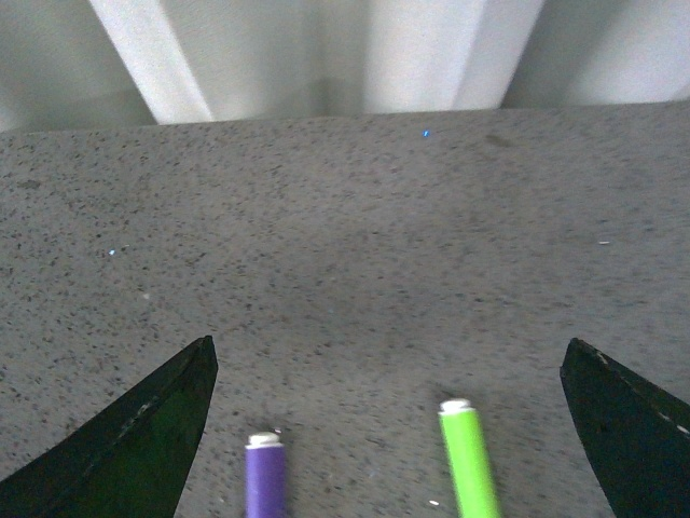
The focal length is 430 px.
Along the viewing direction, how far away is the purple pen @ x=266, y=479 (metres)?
0.181

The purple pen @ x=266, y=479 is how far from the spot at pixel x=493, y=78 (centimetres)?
24.2

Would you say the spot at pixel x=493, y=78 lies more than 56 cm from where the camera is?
No.

